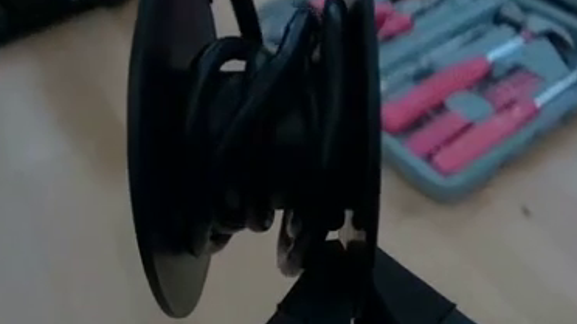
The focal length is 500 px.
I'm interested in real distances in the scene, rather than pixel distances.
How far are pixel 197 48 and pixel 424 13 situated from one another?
356 mm

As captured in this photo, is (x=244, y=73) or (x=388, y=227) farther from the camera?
(x=388, y=227)

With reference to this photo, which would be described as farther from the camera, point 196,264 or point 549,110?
point 549,110

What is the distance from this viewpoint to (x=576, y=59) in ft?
1.212

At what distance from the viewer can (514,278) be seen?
0.914 ft

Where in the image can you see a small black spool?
[253,143]

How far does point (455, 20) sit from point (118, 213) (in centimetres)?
30.0

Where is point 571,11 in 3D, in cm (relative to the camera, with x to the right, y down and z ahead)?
(23.5, -12.5, 41.2)

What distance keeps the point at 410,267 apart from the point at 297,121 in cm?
21.1

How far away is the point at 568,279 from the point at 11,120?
16.97 inches

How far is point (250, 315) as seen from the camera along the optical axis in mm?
283

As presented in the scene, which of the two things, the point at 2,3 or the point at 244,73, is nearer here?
the point at 244,73

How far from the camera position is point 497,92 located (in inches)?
14.04

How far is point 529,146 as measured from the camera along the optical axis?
0.335 m

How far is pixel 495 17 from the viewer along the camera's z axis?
16.53 inches

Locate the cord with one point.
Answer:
(267,98)

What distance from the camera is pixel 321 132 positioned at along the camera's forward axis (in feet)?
0.327

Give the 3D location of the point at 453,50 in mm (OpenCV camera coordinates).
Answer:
(130, -87, 393)

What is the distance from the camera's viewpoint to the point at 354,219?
0.316ft
